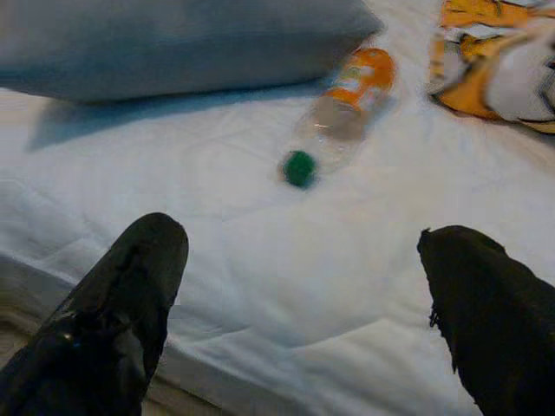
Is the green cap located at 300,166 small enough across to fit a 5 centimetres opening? yes
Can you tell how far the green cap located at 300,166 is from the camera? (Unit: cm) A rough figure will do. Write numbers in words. thirty-two centimetres
